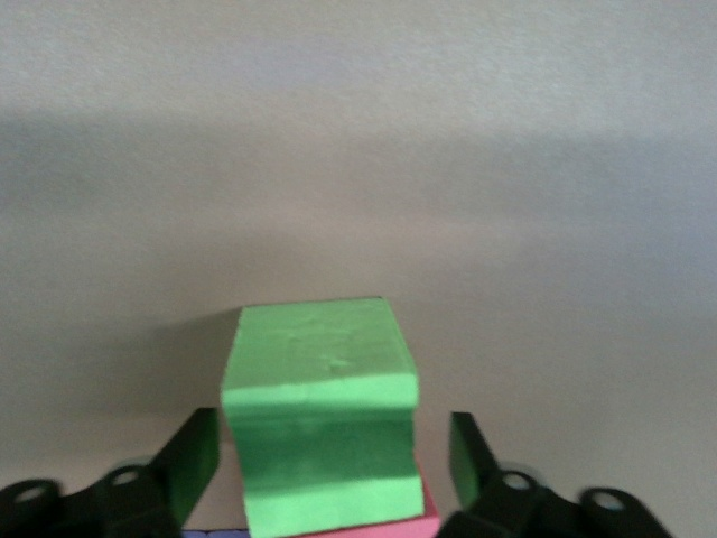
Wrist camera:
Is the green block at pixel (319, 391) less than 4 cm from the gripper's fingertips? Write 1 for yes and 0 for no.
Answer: 0
